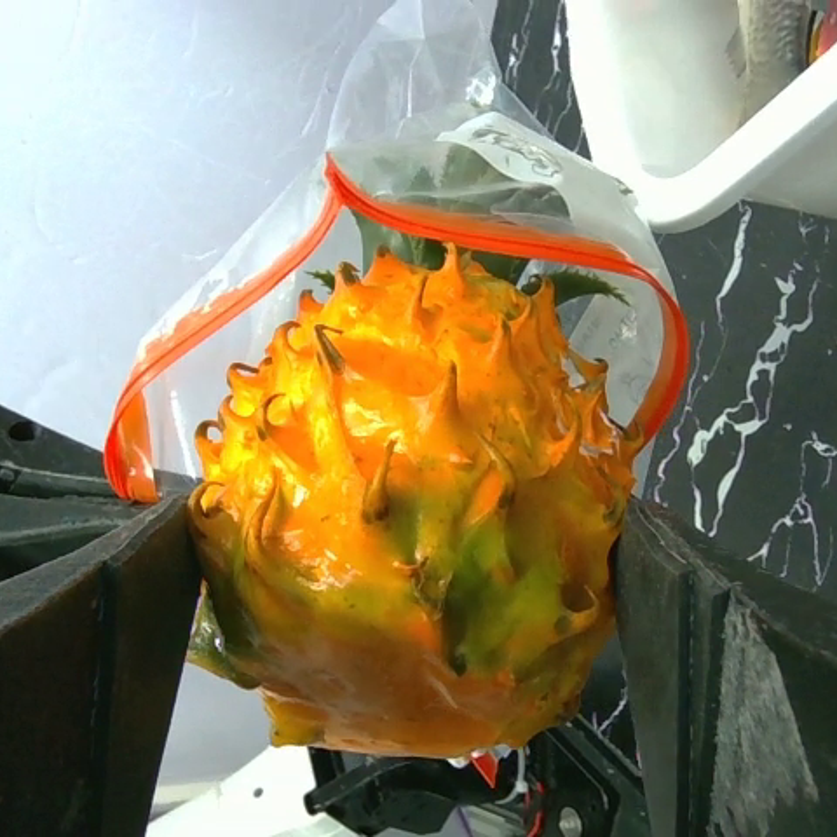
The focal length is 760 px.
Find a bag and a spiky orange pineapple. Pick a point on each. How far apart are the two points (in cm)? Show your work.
Bag: at (445, 170), depth: about 17.0 cm
Spiky orange pineapple: at (408, 501), depth: about 12.0 cm
Gap across the image: about 7.0 cm
Depth gap = 17.0 - 12.0 = 5.0 cm
Distance = sqrt(gap across the image^2 + depth gap^2) = sqrt(7.0^2 + 5.0^2) = 8.6 cm
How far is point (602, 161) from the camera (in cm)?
27.3
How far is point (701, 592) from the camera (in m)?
0.103
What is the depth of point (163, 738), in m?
0.124
